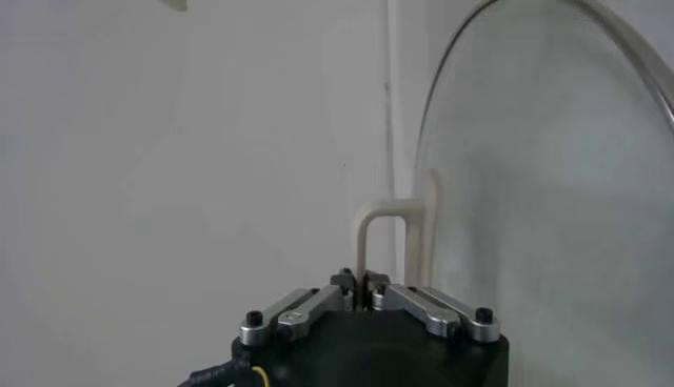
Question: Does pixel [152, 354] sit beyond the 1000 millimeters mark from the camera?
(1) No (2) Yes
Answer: 1

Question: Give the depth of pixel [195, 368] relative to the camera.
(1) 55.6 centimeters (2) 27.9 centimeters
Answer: 1

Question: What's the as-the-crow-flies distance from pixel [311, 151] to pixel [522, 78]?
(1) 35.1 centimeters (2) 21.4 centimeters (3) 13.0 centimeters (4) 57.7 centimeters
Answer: 1

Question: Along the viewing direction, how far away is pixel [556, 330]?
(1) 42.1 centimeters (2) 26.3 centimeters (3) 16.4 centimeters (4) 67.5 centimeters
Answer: 3

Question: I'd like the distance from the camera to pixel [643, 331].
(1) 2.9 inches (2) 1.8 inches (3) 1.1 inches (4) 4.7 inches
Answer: 4

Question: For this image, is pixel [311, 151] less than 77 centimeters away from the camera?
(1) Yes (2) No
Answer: 1

